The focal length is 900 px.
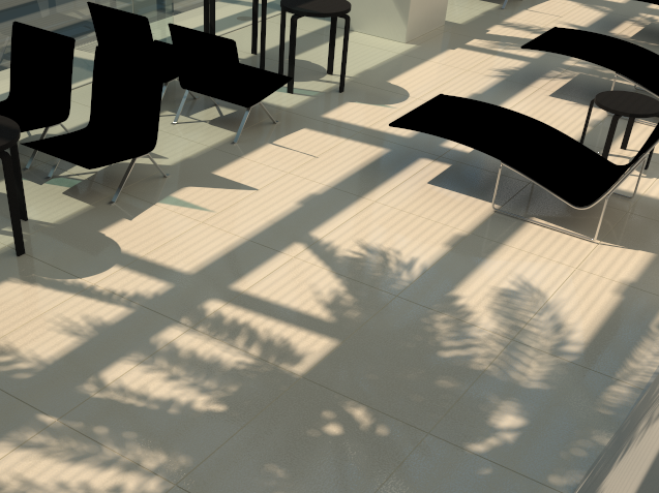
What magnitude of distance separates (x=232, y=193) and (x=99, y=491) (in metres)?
3.40

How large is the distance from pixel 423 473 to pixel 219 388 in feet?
4.14

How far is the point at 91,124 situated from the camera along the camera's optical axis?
7.45m

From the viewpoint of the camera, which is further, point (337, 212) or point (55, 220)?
point (337, 212)

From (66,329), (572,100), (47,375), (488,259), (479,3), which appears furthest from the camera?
(479,3)

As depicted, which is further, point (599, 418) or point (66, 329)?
point (66, 329)

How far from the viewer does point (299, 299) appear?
19.4 ft

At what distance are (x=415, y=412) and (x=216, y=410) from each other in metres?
1.10

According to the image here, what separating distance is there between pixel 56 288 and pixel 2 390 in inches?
42.7

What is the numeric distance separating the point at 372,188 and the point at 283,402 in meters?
2.90

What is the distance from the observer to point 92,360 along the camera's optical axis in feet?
16.9

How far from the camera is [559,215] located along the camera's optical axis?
726 centimetres

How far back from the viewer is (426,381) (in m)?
5.22

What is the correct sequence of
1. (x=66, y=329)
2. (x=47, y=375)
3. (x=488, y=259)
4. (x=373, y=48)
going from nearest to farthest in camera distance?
(x=47, y=375)
(x=66, y=329)
(x=488, y=259)
(x=373, y=48)

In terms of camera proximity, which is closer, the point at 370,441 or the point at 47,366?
the point at 370,441

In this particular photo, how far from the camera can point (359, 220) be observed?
695 centimetres

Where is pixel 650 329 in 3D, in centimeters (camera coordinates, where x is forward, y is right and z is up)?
(590, 205, -54)

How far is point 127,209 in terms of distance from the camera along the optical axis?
6849mm

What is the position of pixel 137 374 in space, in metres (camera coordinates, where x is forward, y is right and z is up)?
(5.06, -1.10, -0.73)

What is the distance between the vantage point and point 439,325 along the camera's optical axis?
576 centimetres

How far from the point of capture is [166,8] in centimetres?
915

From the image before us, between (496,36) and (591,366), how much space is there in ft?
22.0

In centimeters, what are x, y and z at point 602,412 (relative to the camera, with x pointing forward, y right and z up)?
(508, 154, -94)
